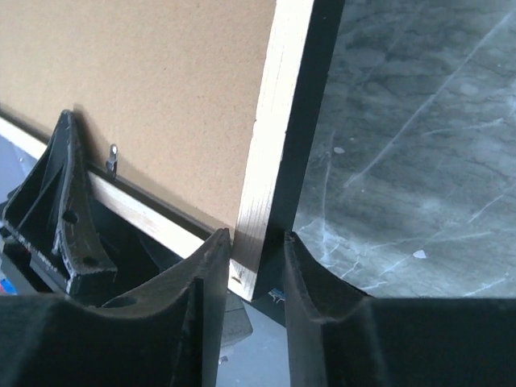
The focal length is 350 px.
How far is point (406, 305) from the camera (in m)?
0.033
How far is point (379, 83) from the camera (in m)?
0.234
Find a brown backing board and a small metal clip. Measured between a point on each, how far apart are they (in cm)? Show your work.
Brown backing board: pixel (151, 64), depth ≈ 17.8 cm
Small metal clip: pixel (110, 163), depth ≈ 21.1 cm
Difference across the image ≈ 6.0 cm
Depth difference = 21.1 - 17.8 = 3.3 cm
Total distance = √(difference across the image² + depth difference²) = √(6.0² + 3.3²) = 6.8 cm
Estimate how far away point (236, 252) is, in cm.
14.8
